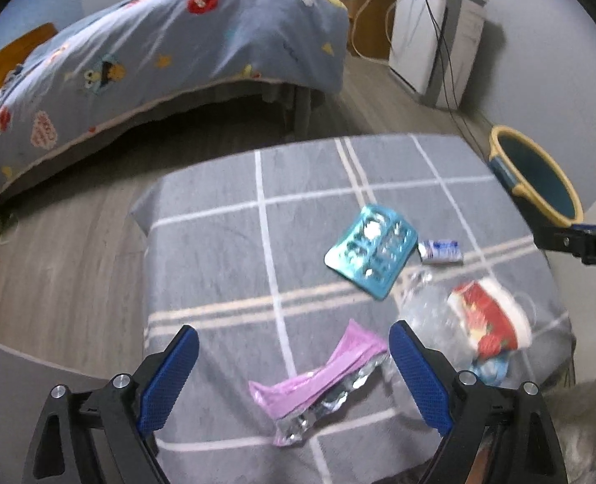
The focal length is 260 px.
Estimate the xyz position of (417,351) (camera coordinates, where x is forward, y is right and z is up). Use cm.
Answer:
(8.3, 4.5, -4.1)

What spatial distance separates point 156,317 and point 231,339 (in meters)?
0.08

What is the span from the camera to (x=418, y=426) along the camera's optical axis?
160 mm

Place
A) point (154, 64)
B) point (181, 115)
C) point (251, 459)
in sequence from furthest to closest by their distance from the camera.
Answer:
point (181, 115), point (154, 64), point (251, 459)

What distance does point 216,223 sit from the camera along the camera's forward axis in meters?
0.28

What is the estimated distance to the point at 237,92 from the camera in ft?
1.95

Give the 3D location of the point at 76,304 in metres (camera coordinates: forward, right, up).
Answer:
(0.450, -0.559, -0.148)

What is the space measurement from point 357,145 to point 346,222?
0.14 metres

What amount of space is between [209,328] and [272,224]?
128mm

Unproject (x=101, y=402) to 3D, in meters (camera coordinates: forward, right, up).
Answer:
(0.048, -0.059, -0.047)

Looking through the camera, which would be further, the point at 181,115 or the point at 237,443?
the point at 181,115

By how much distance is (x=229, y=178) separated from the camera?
12.43 inches

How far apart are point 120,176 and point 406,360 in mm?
906

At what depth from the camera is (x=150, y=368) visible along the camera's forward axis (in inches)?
2.79

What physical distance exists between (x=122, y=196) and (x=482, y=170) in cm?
87.8

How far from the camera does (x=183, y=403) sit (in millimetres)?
174

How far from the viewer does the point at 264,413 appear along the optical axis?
0.17 m

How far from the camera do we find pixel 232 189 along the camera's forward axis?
1.001ft

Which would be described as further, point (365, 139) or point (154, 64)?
point (154, 64)

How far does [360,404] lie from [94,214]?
0.83 metres

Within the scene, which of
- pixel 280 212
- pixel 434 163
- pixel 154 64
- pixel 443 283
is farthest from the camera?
pixel 154 64

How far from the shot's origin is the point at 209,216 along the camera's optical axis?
28.4 cm

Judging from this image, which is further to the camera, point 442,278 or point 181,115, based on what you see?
point 181,115
